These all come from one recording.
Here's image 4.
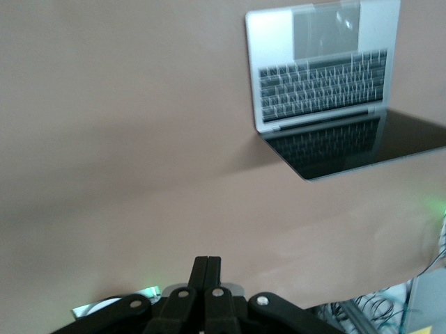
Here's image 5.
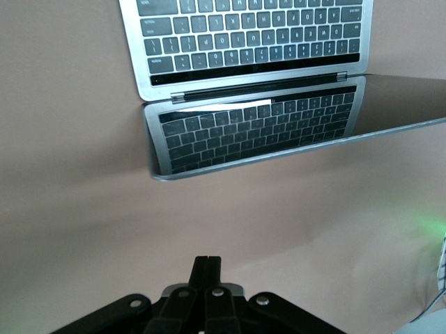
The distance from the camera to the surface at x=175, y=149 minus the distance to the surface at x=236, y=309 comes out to thirteen centimetres.
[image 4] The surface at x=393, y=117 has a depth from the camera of fifty-three centimetres.
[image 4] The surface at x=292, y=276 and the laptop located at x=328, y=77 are fifty-one centimetres apart.
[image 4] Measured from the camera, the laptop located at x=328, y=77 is fifty-three centimetres away.
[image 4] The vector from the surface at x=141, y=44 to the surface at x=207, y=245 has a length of forty-four centimetres.
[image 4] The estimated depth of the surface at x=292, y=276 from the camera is seventy-three centimetres.
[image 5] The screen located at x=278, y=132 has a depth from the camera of twenty-six centimetres.
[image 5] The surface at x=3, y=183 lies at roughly twenty-nine centimetres from the camera.
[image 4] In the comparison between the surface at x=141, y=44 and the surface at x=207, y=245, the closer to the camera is the surface at x=141, y=44.
